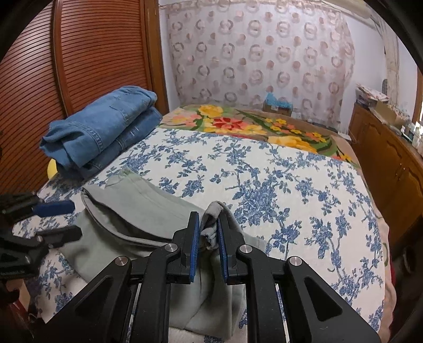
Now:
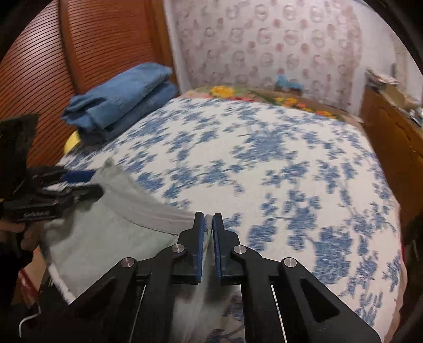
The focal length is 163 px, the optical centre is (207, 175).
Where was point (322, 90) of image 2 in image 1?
[312, 108]
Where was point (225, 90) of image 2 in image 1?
[213, 110]
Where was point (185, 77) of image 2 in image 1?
[173, 92]
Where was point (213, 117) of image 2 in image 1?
[199, 159]
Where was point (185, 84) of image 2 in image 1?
[173, 100]
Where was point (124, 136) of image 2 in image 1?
[103, 174]
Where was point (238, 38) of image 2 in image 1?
[230, 54]
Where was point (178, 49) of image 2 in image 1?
[169, 64]
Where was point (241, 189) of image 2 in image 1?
hidden
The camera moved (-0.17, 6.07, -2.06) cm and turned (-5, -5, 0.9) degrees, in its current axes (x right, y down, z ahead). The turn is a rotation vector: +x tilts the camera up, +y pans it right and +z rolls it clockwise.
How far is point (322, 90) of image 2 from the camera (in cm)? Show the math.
Match in image 1: (312, 108)
Lens distortion: too large to triangulate
Depth by eye ~ 134.7 cm
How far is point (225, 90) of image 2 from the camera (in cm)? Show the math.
Match in image 1: (213, 110)
Lens distortion: too large to triangulate
Depth by eye ~ 121.2 cm
